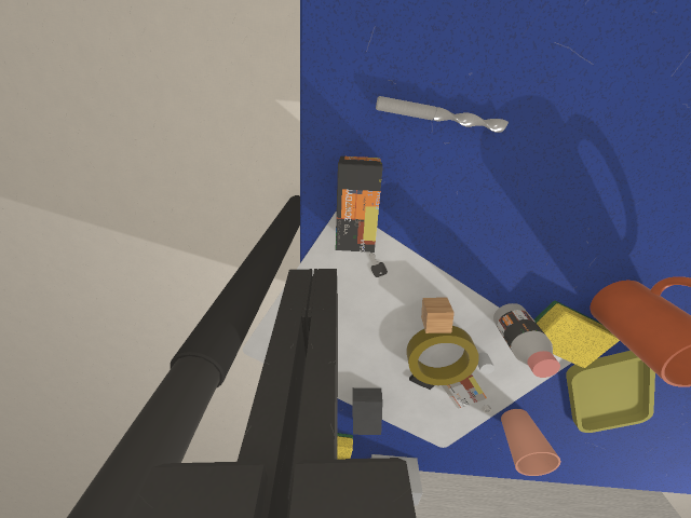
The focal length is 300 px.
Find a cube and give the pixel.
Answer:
(436, 315)

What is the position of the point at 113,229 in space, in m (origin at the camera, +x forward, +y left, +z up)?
(1.378, 1.077, 0.138)

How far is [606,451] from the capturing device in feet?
1.875

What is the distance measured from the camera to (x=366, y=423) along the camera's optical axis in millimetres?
518

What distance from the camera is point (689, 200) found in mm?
345

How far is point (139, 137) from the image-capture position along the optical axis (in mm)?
1184

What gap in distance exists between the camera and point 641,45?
0.921ft

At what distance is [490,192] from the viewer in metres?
0.351

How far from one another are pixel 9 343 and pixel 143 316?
3.021ft

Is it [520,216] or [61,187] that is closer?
[520,216]

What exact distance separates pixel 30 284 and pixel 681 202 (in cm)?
237.3

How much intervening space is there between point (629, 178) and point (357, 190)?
0.313m

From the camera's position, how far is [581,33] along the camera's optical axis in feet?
0.913

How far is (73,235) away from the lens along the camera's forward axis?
1403 mm

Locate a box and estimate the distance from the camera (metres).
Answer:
(357, 203), 0.311 metres

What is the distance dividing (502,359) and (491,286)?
145mm

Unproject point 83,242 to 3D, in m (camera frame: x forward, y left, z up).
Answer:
(1.417, 1.252, 0.080)

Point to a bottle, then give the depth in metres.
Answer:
(526, 340), 0.363 metres

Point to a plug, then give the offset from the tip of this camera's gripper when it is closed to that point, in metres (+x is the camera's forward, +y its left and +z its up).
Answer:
(421, 384), offset (0.391, -0.138, -0.199)

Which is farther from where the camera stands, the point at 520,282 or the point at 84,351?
the point at 84,351

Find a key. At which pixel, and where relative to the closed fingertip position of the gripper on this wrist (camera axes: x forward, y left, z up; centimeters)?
(377, 267), offset (29.5, -5.4, 0.0)

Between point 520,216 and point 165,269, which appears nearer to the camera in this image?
point 520,216

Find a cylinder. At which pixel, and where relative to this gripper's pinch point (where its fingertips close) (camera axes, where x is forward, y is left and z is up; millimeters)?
(485,364), offset (342, -221, -148)
